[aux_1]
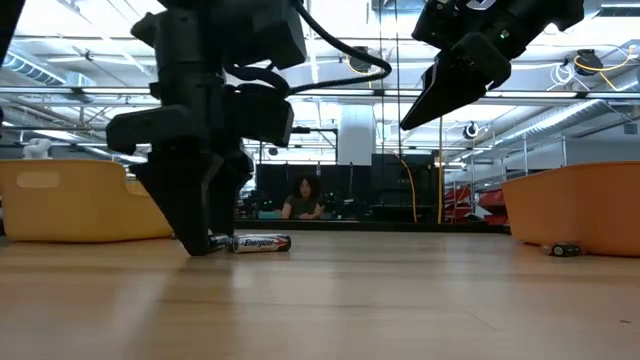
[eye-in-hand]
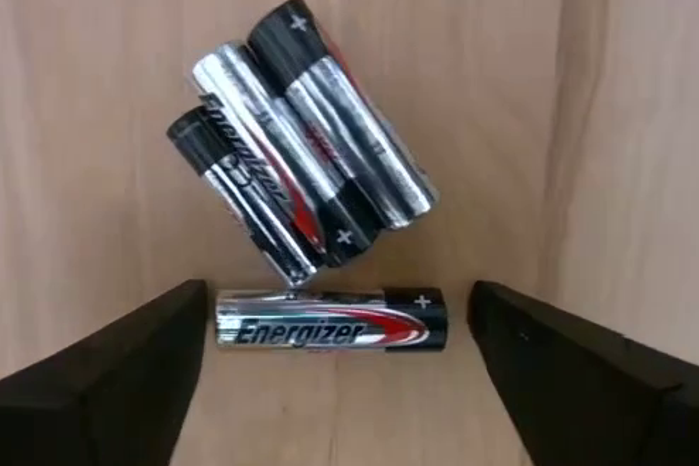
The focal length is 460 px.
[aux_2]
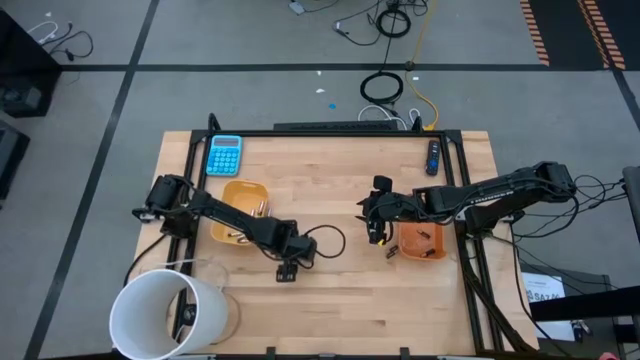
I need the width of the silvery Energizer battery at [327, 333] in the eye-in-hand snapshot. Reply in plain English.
The real width of the silvery Energizer battery at [327, 333] in the eye-in-hand snapshot is roughly 0.012 meters.
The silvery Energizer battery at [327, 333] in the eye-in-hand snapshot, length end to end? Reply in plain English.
The overall length of the silvery Energizer battery at [327, 333] in the eye-in-hand snapshot works out to 0.047 meters.
